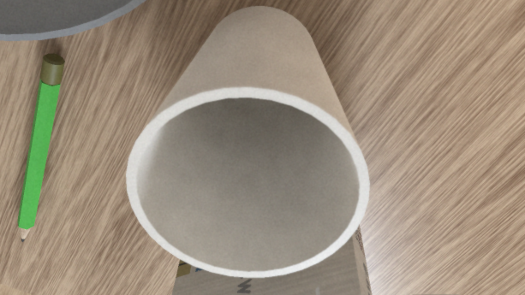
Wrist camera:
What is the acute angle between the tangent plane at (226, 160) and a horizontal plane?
83°

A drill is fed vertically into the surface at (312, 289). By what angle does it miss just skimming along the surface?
0°

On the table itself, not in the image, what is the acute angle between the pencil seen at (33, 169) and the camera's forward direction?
19°

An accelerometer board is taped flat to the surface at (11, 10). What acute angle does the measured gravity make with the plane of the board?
59°

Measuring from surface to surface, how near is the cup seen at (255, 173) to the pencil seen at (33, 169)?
6.3 cm

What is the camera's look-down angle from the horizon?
56°

